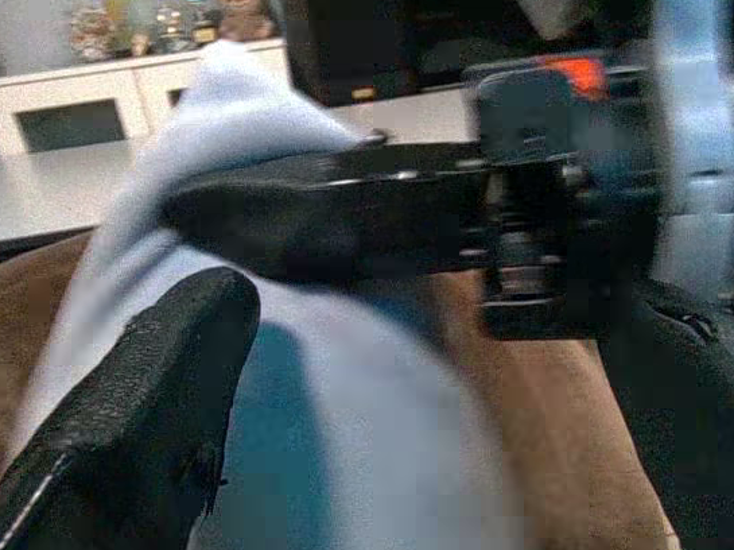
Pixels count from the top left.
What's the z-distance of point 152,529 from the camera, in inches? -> 2.6 inches
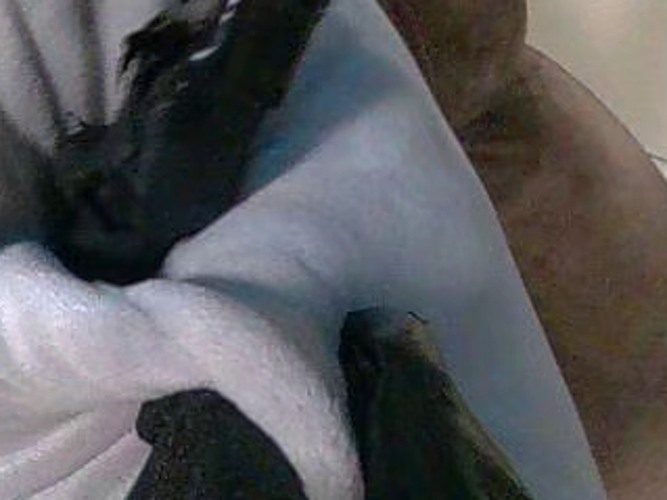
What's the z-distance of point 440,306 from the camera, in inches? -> 4.5 inches
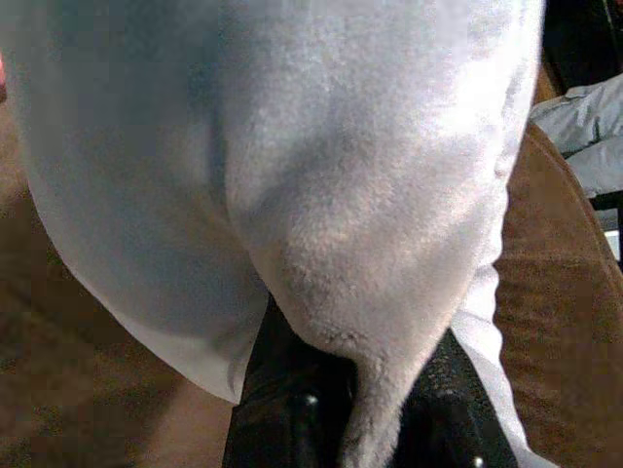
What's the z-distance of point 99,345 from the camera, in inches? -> 14.1 inches
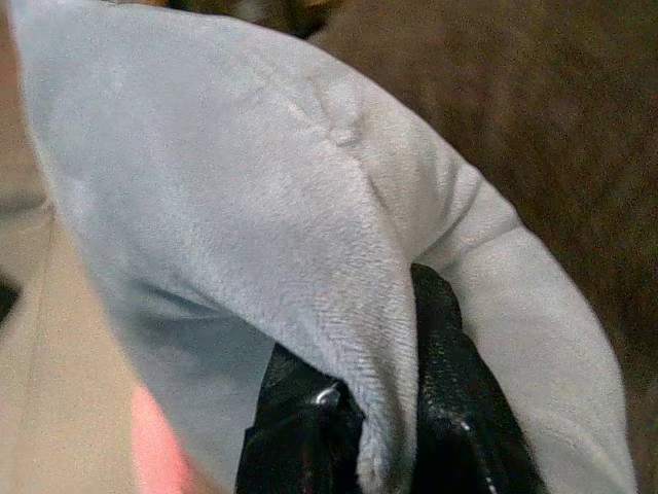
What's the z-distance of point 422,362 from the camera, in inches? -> 2.4 inches
